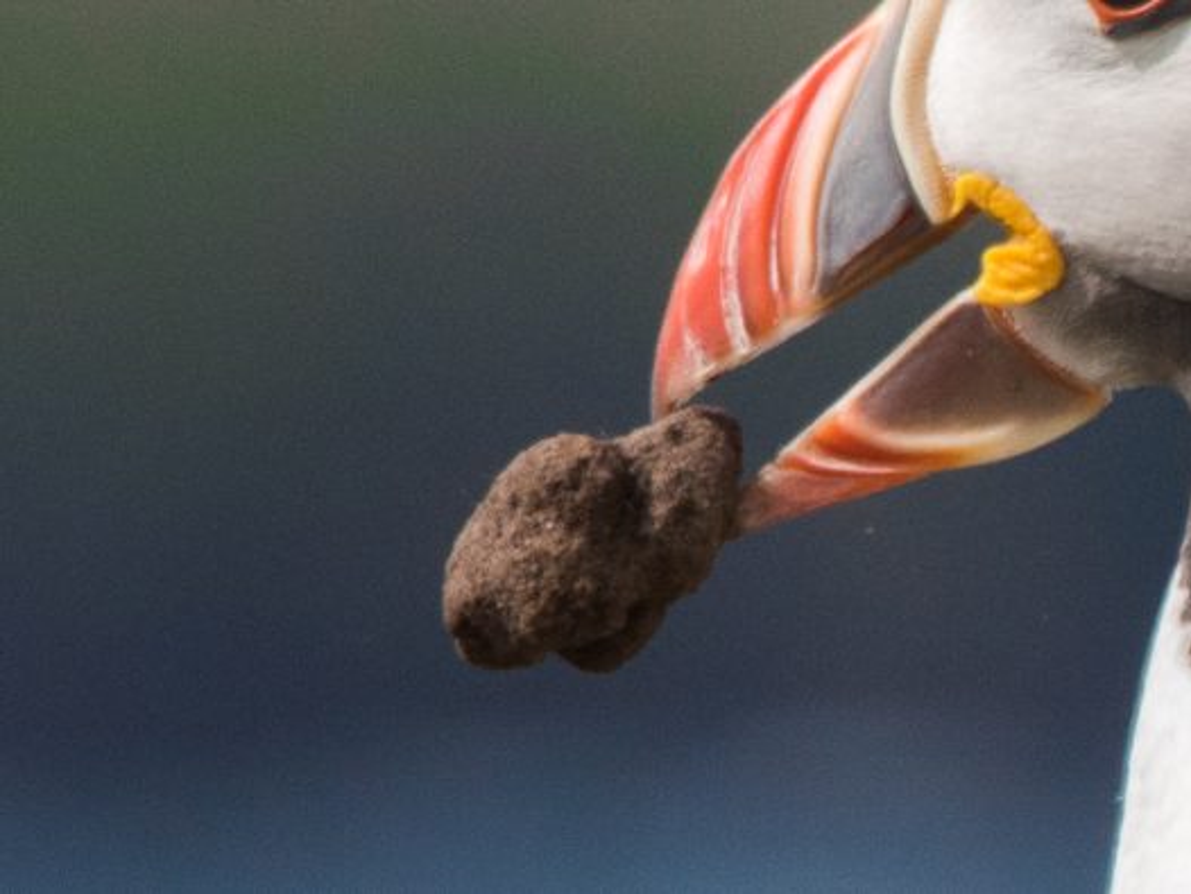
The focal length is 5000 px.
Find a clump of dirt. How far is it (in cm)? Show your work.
Location: (592, 544)
Edges: (456, 639), (741, 437)
Apparent size = √((741 - 456)² + (639 - 437)²) = 349 px
True size ≈ 3.4 cm
Depth = focal length × true size / apparent size = 5000 × 3.4 / 349 = 48.7 cm
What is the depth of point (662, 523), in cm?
48.7
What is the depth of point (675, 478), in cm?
48.9
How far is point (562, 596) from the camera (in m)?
0.48
